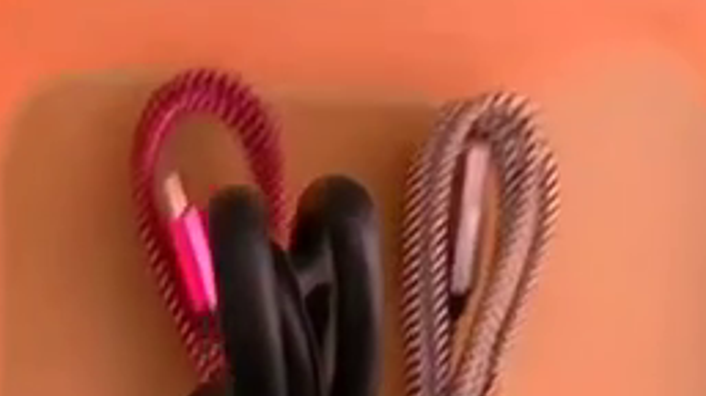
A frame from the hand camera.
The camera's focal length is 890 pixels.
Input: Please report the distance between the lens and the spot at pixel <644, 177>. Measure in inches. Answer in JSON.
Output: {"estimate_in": 7.5}
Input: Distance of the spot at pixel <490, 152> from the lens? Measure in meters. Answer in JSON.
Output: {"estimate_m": 0.171}
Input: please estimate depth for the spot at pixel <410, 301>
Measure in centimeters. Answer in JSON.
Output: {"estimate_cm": 16.4}
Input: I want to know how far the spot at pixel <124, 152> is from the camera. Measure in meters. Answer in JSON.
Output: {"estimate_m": 0.153}
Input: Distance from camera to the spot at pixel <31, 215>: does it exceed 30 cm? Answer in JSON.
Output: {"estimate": false}
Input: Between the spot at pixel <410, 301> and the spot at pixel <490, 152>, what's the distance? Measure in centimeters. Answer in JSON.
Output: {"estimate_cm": 3.1}
